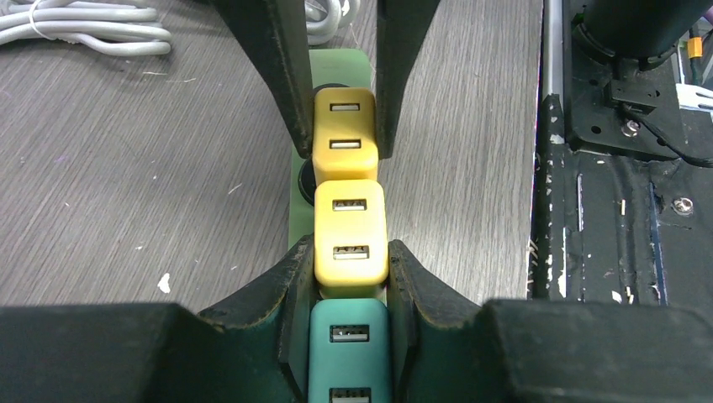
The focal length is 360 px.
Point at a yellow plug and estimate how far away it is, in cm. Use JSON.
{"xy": [345, 151], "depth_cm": 13.8}
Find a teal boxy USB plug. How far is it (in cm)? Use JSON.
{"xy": [350, 357], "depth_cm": 10.9}
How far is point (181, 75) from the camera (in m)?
0.253
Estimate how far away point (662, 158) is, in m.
0.222
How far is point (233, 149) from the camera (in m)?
0.229
